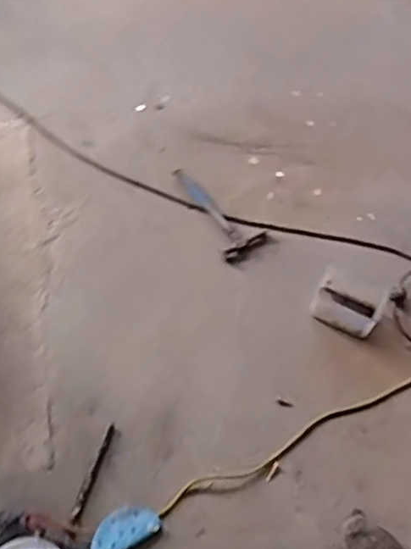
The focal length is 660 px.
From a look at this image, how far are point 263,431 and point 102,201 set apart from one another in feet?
2.204

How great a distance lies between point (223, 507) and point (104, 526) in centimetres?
22.6

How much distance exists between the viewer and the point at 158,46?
1775 millimetres

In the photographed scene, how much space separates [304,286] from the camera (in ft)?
4.999

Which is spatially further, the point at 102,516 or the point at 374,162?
the point at 374,162

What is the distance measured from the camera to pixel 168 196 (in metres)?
1.639

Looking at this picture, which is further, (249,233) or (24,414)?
(249,233)

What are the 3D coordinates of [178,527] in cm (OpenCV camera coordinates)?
(-5.0, 47.5, 129.7)

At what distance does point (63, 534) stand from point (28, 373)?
1.061ft

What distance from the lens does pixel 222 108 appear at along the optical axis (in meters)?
1.818

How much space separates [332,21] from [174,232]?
834 mm

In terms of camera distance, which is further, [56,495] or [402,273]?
[402,273]

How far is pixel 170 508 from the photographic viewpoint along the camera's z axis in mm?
1304

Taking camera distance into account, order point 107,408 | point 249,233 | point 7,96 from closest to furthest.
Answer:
point 107,408 < point 249,233 < point 7,96

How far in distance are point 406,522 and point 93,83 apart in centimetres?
126.4

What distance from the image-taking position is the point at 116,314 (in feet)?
4.898

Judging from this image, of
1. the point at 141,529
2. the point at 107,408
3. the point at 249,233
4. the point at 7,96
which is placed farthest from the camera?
the point at 7,96

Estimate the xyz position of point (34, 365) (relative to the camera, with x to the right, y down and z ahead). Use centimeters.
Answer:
(-35.8, 18.9, 142.0)

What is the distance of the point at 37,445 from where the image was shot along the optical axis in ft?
4.486

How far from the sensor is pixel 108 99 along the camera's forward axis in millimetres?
1724

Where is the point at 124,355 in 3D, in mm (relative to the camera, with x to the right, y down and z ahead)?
(-175, 173, 1456)

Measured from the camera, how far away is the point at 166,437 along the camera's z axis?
1367 mm

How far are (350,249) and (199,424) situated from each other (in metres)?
0.536
